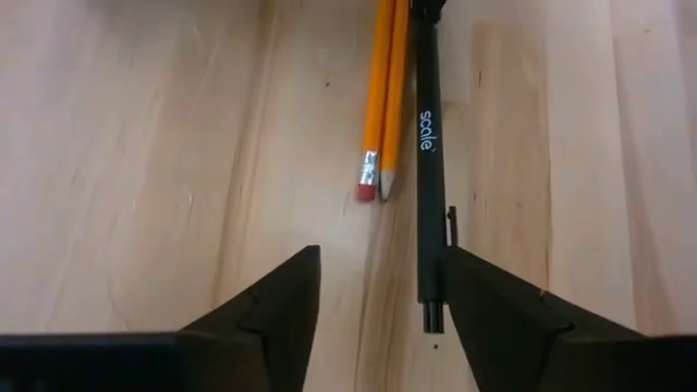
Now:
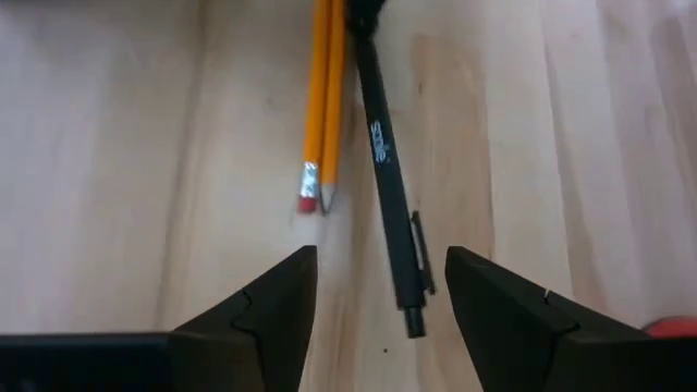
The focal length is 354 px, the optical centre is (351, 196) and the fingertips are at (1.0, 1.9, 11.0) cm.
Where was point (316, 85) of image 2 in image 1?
[378, 70]
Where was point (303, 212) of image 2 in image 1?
[360, 200]
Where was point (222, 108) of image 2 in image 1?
[281, 91]
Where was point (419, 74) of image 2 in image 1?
[479, 65]
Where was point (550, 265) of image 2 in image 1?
[611, 272]
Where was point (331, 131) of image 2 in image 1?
[392, 118]
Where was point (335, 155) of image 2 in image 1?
[397, 143]
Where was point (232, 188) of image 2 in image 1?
[289, 173]
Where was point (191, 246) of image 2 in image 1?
[247, 230]
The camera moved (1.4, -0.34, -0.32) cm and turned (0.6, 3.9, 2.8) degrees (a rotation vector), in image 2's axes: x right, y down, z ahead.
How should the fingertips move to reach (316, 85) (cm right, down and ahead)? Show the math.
Match in image 1: (378, 70)
Lens distortion: small
With the camera's turn undone = (378, 70) rotated by (-0.6, -3.9, -2.8) degrees = (348, 74)
Shift in x = 348 - 316 = 32 px
Pixels from centre = 348 - 351 = -3 px
Depth = (focal length * move right - pixels from centre * move ahead) / shift = (354 * 1.4 - (-3) * (-0.32)) / 32 = (495.6 - 0.96) / 32 = 494.64 / 32 = 15.5 cm
Right of the camera = (x - centre x) * depth / focal length = (316 - 351) * 15.5 / 354 = -1.5 cm
Down from the camera = (y - centre y) * depth / focal length = (85 - 196) * 15.5 / 354 = -4.9 cm
Offset = (right, down, depth) - fingertips = (-1.5, -4.9, 15.5) - (1.0, 1.9, 11.0) = (-2.5, -6.8, 4.5) cm
Between the fingers? no
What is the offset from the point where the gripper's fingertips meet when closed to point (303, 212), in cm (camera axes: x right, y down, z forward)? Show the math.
Match in image 1: (360, 200)
Lens distortion: small
With the camera's turn undone = (360, 200) rotated by (-0.6, -3.9, -2.8) degrees = (336, 204)
Shift in x = 336 - 303 = 33 px
Pixels from centre = 336 - 351 = -15 px
Depth = (focal length * move right - pixels from centre * move ahead) / shift = (354 * 1.4 - (-15) * (-0.32)) / 33 = (495.6 - 4.8) / 33 = 490.8 / 33 = 14.9 cm
Right of the camera = (x - centre x) * depth / focal length = (303 - 351) * 14.9 / 354 = -2.0 cm
Down from the camera = (y - centre y) * depth / focal length = (212 - 196) * 14.9 / 354 = 0.7 cm
Offset = (right, down, depth) - fingertips = (-2.0, 0.7, 14.9) - (1.0, 1.9, 11.0) = (-3.0, -1.2, 3.9) cm
Between the fingers? no
